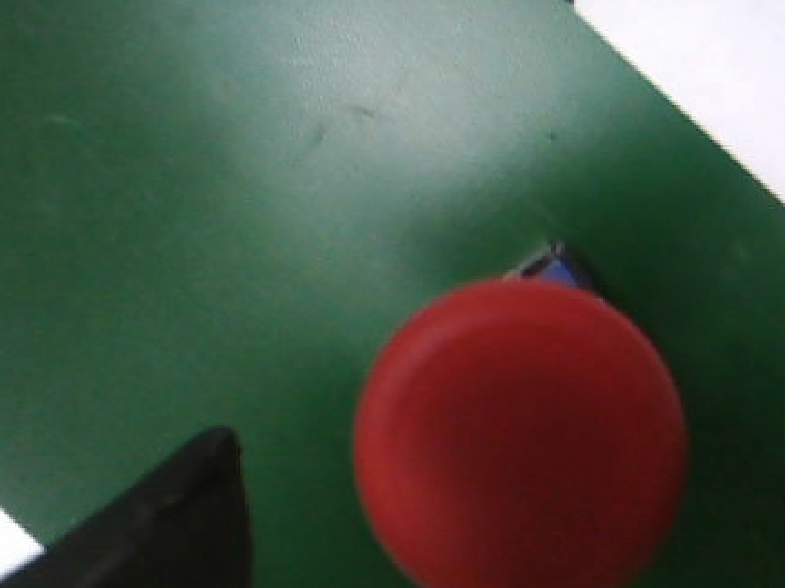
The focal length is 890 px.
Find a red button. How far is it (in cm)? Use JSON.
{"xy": [524, 434], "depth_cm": 11.6}
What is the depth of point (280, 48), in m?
0.174
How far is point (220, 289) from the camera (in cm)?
17.8
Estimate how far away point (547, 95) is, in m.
0.172
